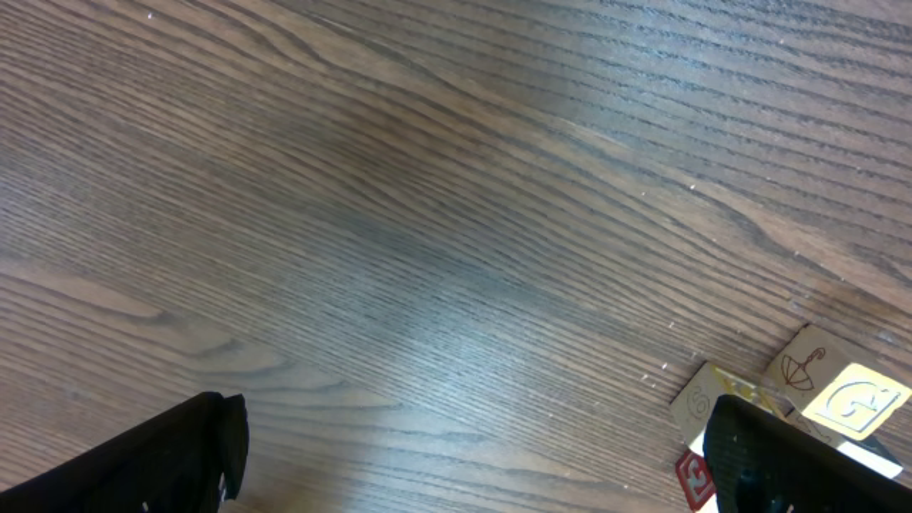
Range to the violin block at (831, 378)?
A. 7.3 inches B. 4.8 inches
A. 7.3 inches
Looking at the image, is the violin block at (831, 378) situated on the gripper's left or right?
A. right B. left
A. right
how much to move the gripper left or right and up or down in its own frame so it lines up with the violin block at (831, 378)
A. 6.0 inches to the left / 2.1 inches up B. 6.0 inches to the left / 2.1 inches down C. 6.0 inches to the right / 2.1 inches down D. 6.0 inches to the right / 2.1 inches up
C. 6.0 inches to the right / 2.1 inches down
